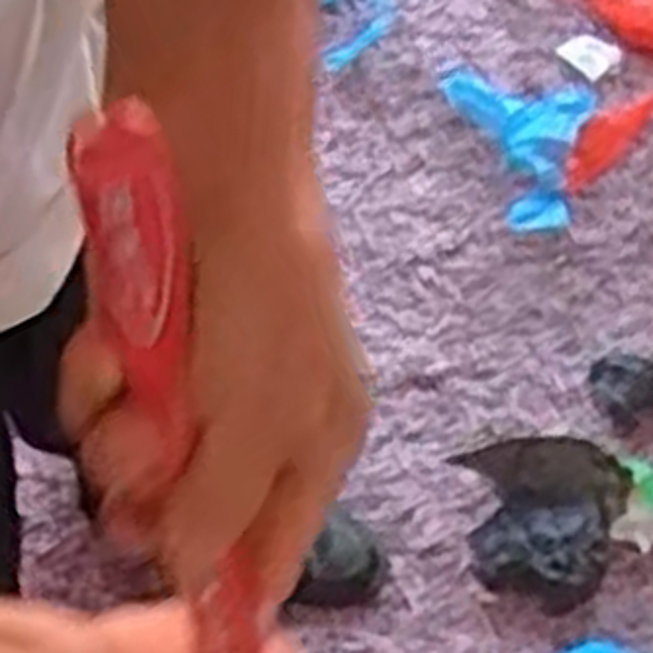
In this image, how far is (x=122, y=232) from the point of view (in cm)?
34.0

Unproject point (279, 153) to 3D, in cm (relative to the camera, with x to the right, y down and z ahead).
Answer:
(-1.1, -4.2, 36.8)

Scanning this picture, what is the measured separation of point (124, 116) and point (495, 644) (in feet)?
3.175

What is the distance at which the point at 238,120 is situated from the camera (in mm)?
366

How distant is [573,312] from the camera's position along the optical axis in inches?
54.65

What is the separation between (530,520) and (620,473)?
0.090 metres

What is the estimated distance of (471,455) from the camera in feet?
4.265

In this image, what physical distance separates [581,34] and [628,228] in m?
0.227

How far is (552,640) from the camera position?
1.239m

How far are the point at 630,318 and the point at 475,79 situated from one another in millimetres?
288

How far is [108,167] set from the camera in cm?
33.3

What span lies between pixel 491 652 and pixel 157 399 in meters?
0.904

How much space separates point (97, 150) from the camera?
0.335 meters

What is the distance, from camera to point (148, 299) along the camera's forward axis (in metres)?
0.352

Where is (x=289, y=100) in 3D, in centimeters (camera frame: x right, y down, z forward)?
(-0.9, -5.5, 36.8)

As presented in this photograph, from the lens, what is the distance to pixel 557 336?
4.512 ft

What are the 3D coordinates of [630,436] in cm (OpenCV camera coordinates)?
(26.7, 9.6, 132.2)

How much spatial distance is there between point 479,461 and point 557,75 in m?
0.433
